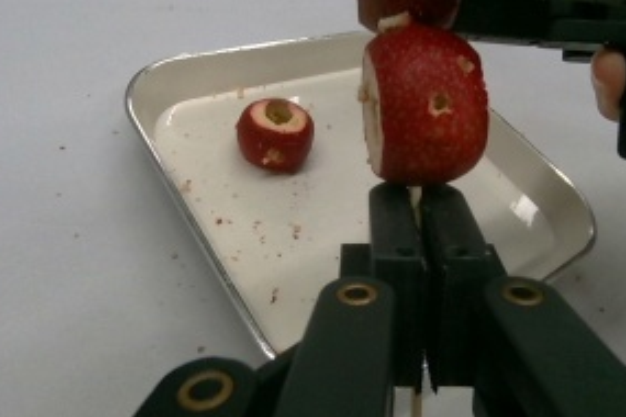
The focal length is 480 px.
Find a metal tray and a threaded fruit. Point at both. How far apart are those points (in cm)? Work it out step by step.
Metal tray: at (183, 75), depth ≈ 19.3 cm
Threaded fruit: at (425, 106), depth ≈ 8.1 cm
Offset across the image ≈ 9.0 cm
Depth offset = 19.3 - 8.1 = 11.2 cm
Straight-line distance = √(offset across the image² + depth offset²) = √(9.0² + 11.2²) = 14.4 cm
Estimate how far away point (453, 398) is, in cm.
14.7
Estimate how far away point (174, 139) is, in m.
0.183
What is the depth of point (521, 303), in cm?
6.5
